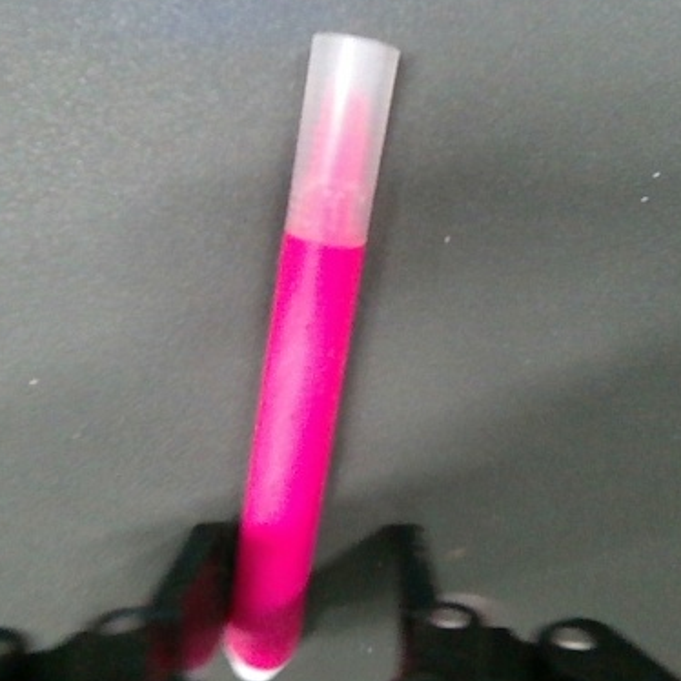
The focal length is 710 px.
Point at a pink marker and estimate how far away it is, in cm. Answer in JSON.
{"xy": [352, 68], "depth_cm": 12.5}
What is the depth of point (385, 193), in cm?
13.7
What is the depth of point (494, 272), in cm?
14.2
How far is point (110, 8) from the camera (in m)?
0.126
